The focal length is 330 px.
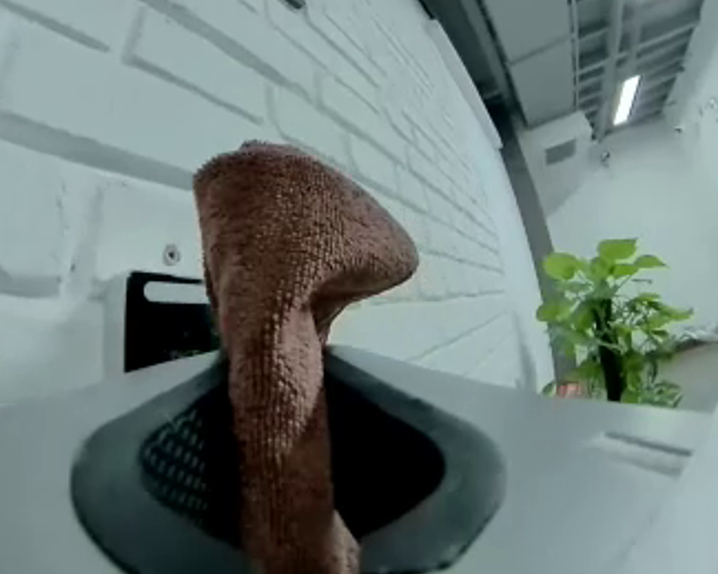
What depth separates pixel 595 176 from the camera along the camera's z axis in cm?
357.9

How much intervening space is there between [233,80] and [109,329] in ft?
0.63

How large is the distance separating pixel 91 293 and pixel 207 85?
6.07 inches

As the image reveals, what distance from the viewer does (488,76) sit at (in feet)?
9.08

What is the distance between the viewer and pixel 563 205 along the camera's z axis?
3.53m

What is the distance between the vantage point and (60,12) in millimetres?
88

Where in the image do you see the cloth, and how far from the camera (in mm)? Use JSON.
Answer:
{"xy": [284, 287], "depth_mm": 84}

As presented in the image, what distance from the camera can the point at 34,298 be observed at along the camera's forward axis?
9.5cm

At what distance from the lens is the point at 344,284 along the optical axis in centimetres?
9.5

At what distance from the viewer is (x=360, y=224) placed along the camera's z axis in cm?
9.7

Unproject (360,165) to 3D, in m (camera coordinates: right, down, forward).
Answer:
(0.004, -0.134, 0.359)

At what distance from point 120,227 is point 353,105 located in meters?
0.34

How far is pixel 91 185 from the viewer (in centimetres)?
11.5

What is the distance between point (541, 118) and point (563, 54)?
3.347ft

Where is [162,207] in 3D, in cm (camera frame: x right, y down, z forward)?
(-10.0, -3.7, 14.9)

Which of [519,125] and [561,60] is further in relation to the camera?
[519,125]

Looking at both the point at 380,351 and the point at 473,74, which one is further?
the point at 473,74

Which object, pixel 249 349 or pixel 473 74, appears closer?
pixel 249 349
